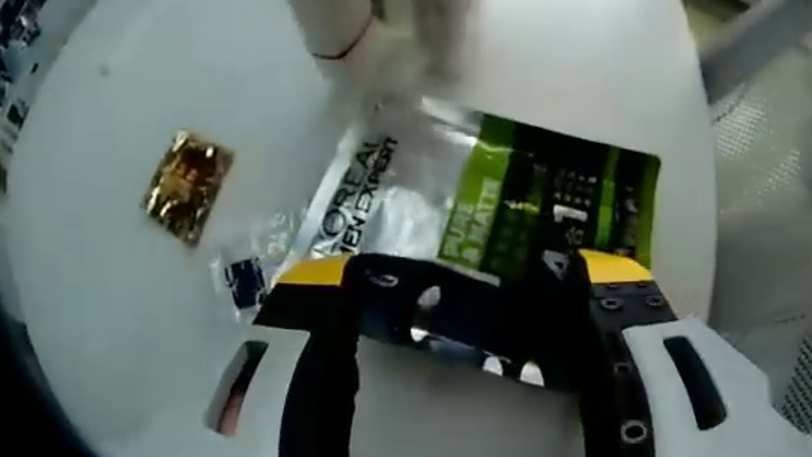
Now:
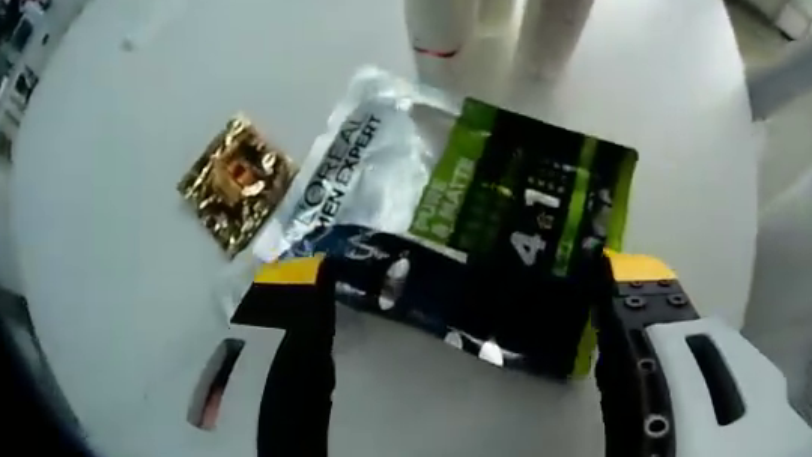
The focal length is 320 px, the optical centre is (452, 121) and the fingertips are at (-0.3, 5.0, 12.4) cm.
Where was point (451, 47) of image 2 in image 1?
[341, 49]
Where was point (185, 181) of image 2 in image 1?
[145, 196]
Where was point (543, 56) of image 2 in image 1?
[431, 48]
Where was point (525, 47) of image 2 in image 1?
[418, 42]
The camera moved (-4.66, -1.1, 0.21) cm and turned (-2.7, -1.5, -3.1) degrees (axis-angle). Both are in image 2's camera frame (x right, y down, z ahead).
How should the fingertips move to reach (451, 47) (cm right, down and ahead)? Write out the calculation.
Same point in image 1: (341, 49)
Lens distortion: too large to triangulate
Depth by eye: about 13.6 cm
Right of the camera = (x - centre x) * depth / focal length = (451 - 452) * 13.6 / 320 = 0.0 cm
Down from the camera = (y - centre y) * depth / focal length = (47 - 121) * 13.6 / 320 = -3.1 cm
From the fingertips = (right, down, depth) - fingertips = (0.0, -3.1, 13.6) - (-0.3, 5.0, 12.4) = (0.3, -8.1, 1.2) cm
Between the fingers? no
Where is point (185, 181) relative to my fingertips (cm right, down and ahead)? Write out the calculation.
Same point in image 1: (145, 196)
Lens distortion: too large to triangulate
Depth by eye: about 13.8 cm
Right of the camera: about -15.9 cm
Down from the camera: about 3.6 cm
From the fingertips = (right, down, depth) - fingertips = (-15.9, 3.6, 13.8) - (-0.3, 5.0, 12.4) = (-15.6, -1.4, 1.4) cm
Between the fingers? no
